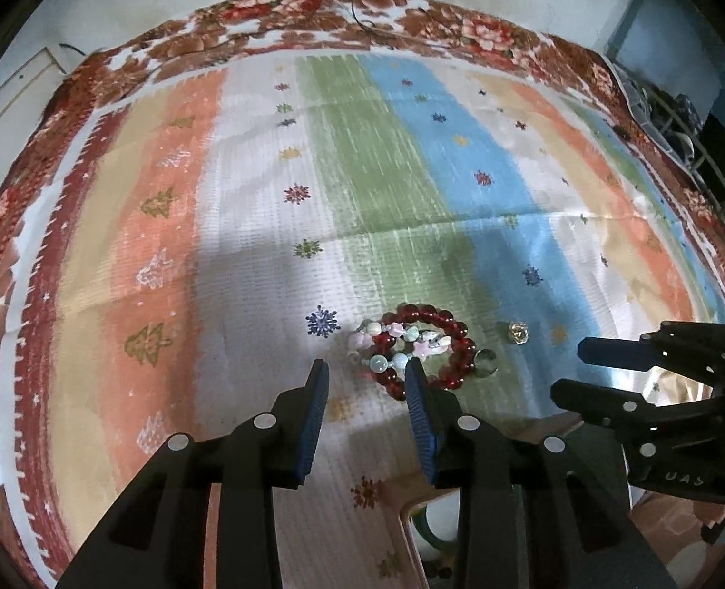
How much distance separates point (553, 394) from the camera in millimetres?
124

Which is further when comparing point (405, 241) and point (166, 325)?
point (405, 241)

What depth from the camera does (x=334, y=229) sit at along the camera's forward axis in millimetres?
227

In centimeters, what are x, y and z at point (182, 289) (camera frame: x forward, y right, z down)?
(19.0, -13.5, -0.4)

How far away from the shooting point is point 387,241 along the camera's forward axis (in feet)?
0.744

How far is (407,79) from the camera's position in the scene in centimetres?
36.6

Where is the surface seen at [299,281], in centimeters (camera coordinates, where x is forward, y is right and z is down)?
(20.4, -4.5, -0.9)

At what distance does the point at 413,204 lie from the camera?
0.248m

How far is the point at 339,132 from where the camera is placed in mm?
282

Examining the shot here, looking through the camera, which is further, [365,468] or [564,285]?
[564,285]

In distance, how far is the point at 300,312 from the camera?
195 mm

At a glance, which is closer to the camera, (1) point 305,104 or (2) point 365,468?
(2) point 365,468

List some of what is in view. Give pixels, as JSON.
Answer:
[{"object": "dark red glass-bead bracelet", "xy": [459, 329]}]

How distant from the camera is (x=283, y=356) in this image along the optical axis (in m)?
0.181

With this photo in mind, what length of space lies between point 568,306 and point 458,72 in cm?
47.8

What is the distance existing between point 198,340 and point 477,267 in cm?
22.1

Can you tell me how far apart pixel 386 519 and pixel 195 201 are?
291 mm

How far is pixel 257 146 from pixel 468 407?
0.999 ft
